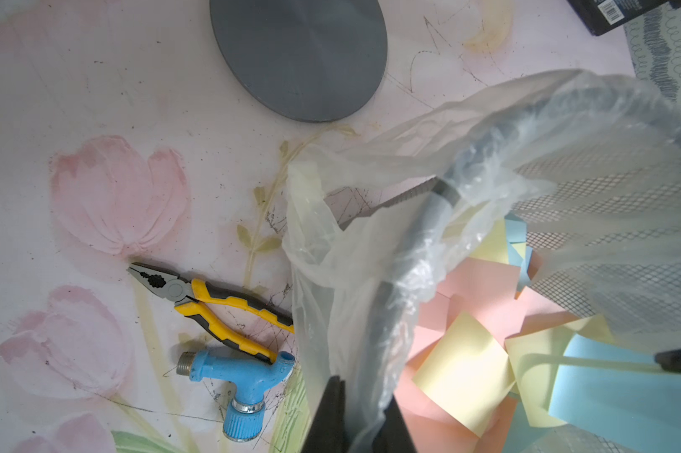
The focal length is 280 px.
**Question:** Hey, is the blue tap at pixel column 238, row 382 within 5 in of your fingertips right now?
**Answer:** nope

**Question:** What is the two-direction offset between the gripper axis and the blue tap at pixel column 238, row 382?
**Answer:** left: 4.8 in / down: 6.6 in

